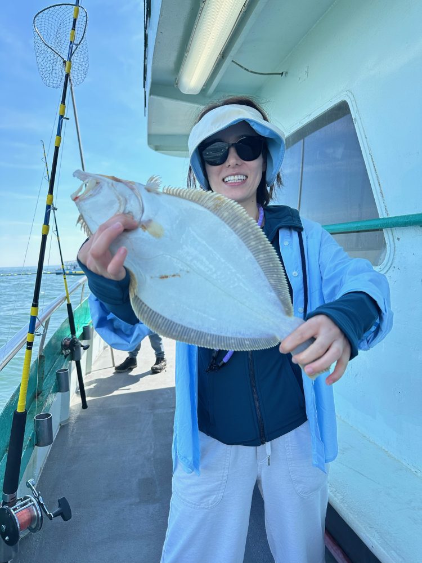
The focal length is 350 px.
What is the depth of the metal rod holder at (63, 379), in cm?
310.7
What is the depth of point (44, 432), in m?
2.436
